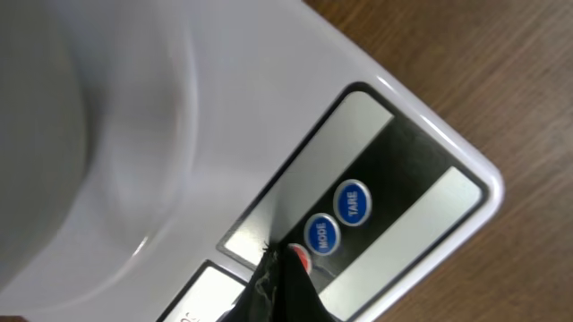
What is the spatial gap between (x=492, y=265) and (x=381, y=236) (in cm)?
5.2

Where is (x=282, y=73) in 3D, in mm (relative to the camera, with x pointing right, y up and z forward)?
(-1, 24, 78)

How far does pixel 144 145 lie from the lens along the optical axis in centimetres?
7.3

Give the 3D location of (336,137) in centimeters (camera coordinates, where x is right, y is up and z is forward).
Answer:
(1.4, 0.7, 8.2)

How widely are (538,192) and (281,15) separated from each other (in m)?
0.104

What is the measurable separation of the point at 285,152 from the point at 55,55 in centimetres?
5.9

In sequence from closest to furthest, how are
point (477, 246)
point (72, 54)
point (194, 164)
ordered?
point (72, 54) → point (194, 164) → point (477, 246)

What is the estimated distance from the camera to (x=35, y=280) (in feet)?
0.288

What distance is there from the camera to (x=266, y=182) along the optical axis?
0.287ft

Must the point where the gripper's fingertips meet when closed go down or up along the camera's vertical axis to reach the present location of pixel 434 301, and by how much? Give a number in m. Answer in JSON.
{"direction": "down", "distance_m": 0.022}

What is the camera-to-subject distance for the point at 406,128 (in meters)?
0.081

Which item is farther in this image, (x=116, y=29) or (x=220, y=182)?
(x=220, y=182)

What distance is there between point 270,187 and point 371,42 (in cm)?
5.7

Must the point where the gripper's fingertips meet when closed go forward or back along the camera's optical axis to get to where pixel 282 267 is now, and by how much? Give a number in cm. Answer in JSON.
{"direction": "back", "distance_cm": 1.9}

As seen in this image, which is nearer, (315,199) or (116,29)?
(116,29)

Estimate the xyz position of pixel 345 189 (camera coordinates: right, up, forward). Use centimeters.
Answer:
(1.7, -0.8, 8.7)

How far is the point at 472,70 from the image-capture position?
3.65 inches

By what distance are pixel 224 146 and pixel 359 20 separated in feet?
0.194

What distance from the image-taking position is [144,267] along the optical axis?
9.9 centimetres

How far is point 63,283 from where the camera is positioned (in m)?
0.088

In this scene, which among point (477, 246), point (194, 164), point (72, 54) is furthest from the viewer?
point (477, 246)

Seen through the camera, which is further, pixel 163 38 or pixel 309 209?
pixel 309 209

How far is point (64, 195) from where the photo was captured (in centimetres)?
7.3

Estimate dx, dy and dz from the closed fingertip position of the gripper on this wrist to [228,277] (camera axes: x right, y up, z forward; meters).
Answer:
(-0.019, -0.006, 0.004)

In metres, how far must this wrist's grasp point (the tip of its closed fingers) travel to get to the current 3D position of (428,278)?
0.060

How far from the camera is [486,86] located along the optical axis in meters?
0.093

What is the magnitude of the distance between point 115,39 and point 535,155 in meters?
0.129
